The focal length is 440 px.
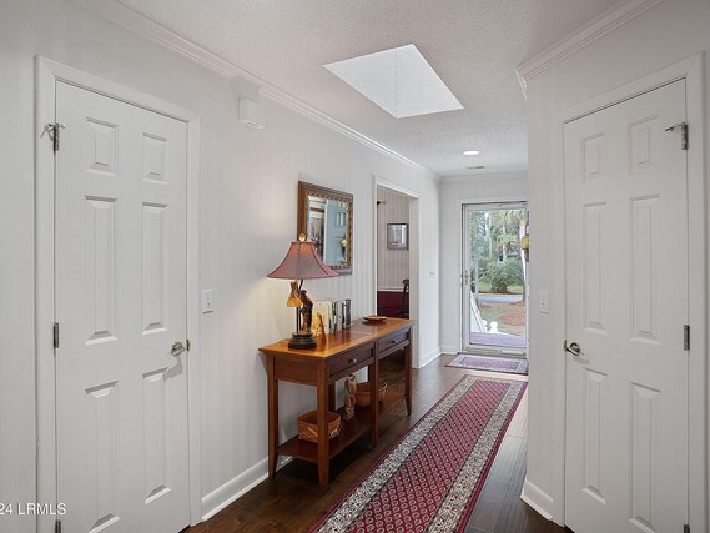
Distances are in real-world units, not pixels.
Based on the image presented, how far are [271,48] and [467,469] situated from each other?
2.70 metres

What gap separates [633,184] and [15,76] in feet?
7.90

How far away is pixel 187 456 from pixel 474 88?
8.85 feet

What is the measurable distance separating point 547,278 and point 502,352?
152 inches

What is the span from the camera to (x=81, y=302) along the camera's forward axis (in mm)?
1780

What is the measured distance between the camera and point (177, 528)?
217 centimetres

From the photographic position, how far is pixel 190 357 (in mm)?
2239

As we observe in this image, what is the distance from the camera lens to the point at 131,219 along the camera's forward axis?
6.40 feet

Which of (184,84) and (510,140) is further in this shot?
(510,140)

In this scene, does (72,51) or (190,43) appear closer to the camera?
(72,51)

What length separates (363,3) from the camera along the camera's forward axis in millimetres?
1821

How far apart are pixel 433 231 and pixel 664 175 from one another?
418 cm

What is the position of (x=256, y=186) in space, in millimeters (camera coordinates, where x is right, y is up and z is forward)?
(-602, 490, 2694)

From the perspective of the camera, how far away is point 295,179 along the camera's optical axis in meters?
3.03

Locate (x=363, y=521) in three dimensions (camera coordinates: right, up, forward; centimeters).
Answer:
(5, -130, 223)

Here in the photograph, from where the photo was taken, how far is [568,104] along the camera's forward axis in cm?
216

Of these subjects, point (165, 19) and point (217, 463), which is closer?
point (165, 19)

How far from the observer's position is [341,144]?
3608 mm

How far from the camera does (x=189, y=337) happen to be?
87.9 inches

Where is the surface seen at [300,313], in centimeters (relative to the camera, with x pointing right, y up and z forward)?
(-36, -32, 293)

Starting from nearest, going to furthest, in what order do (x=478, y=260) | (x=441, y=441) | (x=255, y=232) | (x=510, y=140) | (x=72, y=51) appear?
(x=72, y=51), (x=255, y=232), (x=441, y=441), (x=510, y=140), (x=478, y=260)

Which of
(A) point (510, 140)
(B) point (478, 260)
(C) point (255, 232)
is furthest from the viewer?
(B) point (478, 260)

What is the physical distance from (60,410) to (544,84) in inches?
107
